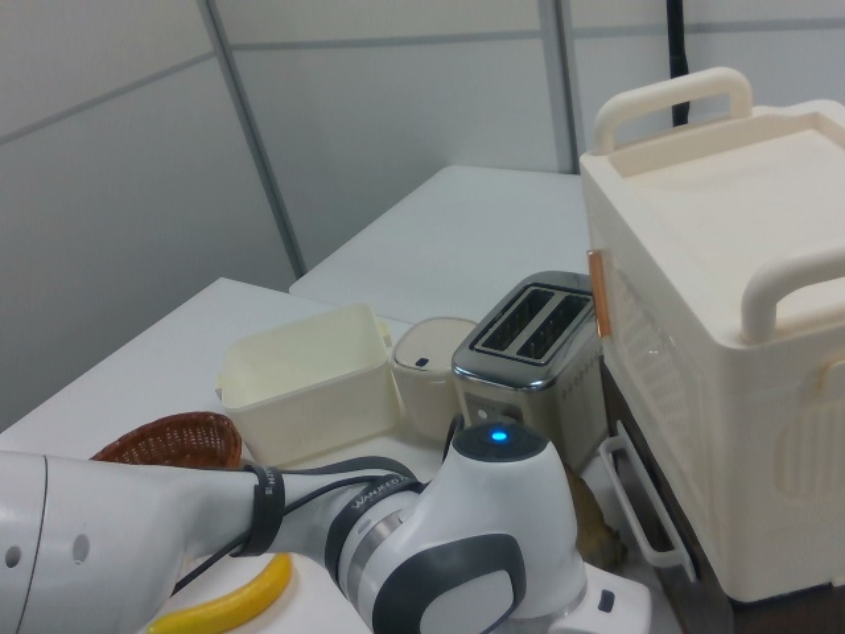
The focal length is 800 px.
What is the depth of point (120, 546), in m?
0.426
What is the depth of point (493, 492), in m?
0.548
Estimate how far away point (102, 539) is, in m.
0.421
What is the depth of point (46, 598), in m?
0.403
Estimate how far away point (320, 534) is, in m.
0.612
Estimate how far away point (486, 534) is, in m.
0.548
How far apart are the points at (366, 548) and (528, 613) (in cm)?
13.3
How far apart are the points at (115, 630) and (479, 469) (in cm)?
24.6
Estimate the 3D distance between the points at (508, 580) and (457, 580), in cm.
4.1
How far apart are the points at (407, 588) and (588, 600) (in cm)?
16.3
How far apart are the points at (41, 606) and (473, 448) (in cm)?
28.5
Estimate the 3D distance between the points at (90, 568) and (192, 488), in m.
0.109
